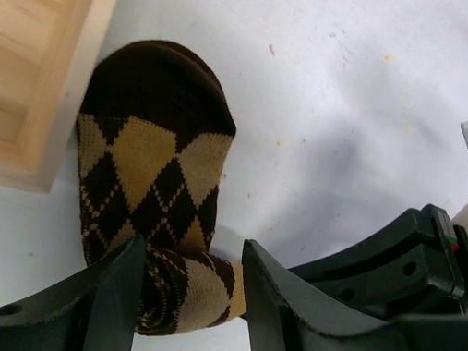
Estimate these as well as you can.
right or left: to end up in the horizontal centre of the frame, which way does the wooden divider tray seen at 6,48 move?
Right.

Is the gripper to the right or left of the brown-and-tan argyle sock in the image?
Right.

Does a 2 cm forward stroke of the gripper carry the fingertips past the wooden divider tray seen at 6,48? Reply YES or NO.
NO.

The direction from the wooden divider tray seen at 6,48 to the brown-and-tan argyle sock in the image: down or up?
Down.

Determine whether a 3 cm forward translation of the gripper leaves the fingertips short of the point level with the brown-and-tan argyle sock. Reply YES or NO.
YES.

